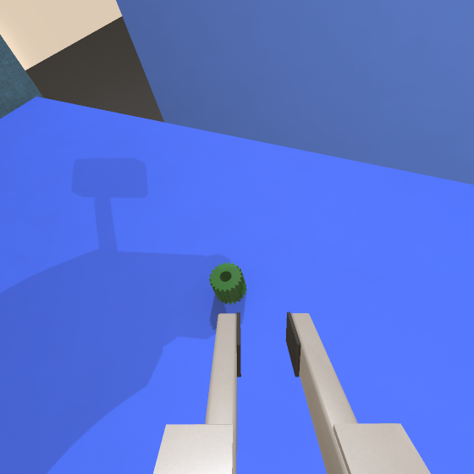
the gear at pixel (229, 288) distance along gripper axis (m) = 0.08
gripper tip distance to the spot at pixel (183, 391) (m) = 0.11
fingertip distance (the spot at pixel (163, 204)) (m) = 0.24
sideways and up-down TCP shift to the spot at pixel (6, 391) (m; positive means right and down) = [-0.20, 0.10]
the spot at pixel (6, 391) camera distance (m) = 0.25
